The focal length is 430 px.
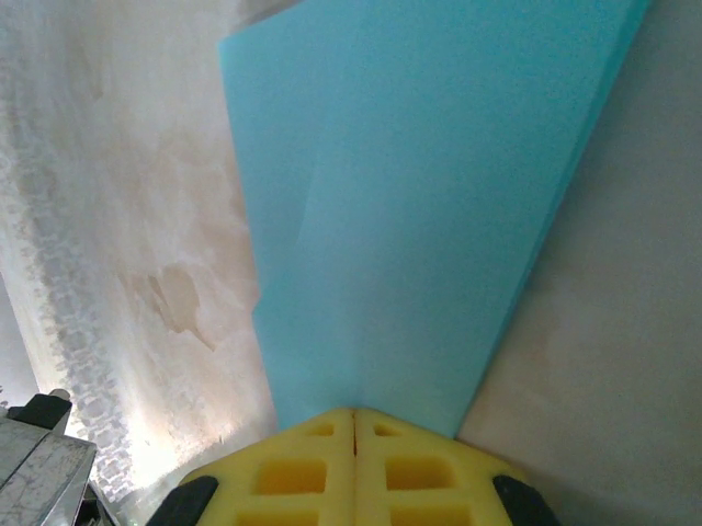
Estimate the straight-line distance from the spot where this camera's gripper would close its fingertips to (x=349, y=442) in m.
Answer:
0.020

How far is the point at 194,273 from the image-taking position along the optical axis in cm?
13.1

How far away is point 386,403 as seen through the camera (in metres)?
0.084

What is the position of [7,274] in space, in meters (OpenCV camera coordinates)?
(-0.383, 0.008, 0.475)

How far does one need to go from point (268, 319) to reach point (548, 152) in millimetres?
76

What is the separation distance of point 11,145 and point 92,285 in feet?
0.434

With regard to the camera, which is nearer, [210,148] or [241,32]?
[241,32]

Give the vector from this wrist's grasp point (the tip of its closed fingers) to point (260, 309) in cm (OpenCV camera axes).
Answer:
(-2.3, -2.5, 1.5)

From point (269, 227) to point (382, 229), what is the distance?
3.4 centimetres

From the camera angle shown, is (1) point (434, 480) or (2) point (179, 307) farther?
(2) point (179, 307)

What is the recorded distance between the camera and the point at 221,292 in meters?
0.122

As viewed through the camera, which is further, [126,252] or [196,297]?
[126,252]

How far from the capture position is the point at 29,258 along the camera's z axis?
13.62 inches

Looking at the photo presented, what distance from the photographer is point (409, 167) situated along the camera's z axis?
2.57 inches

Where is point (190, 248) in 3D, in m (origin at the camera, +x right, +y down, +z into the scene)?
(-0.048, -0.006, 0.129)

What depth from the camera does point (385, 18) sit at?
0.061 metres

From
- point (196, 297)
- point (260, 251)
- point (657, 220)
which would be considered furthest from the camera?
point (196, 297)

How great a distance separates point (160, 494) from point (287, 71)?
0.257 metres

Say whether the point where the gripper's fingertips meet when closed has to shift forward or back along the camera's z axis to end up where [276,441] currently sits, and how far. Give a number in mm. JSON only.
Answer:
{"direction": "back", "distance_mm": 18}

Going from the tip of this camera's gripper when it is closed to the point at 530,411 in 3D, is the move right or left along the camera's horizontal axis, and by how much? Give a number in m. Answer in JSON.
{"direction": "right", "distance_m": 0.026}

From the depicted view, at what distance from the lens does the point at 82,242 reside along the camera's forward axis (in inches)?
8.46

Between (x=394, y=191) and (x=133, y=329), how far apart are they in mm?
169

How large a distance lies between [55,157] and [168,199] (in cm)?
12.4

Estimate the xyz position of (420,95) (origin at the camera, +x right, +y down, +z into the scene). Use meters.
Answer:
(0.010, -0.024, 0.061)

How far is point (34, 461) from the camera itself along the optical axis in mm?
80

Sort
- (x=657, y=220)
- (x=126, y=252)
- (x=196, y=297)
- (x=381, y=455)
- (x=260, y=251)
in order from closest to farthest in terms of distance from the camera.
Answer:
(x=657, y=220), (x=381, y=455), (x=260, y=251), (x=196, y=297), (x=126, y=252)

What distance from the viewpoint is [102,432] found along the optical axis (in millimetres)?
323
